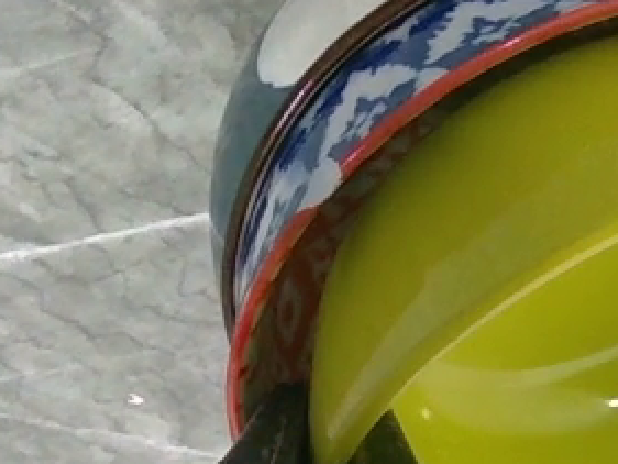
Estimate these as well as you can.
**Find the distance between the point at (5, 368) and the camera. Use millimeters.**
Roughly 229mm.

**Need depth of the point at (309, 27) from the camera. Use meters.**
Around 0.147m.

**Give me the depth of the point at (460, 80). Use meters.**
Somewhere near 0.119m.

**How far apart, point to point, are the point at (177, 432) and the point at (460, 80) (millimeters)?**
It comes to 159mm.

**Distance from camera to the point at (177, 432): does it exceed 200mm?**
yes

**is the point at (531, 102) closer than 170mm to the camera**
yes

